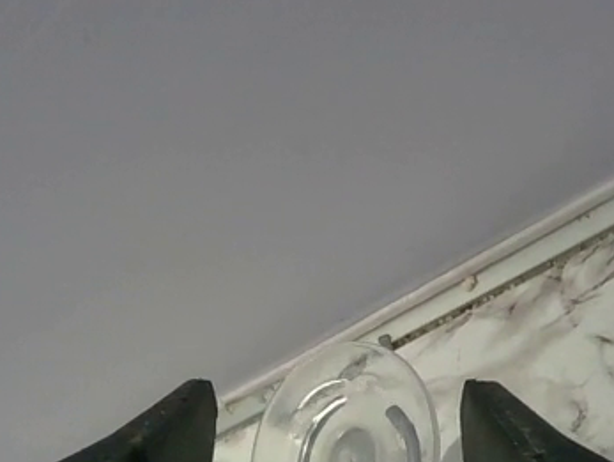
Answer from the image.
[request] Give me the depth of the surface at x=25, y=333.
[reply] about 46cm
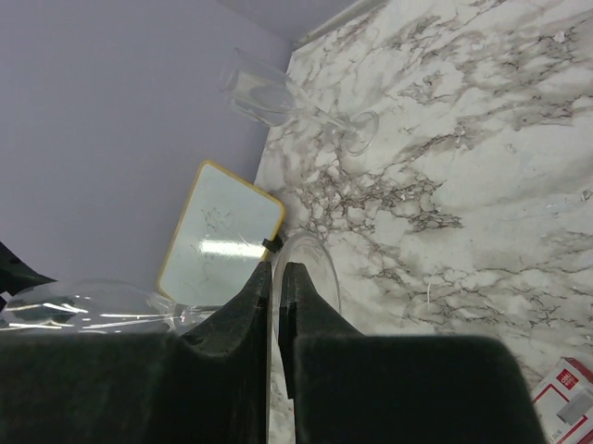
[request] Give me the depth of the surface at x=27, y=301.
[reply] about 31cm
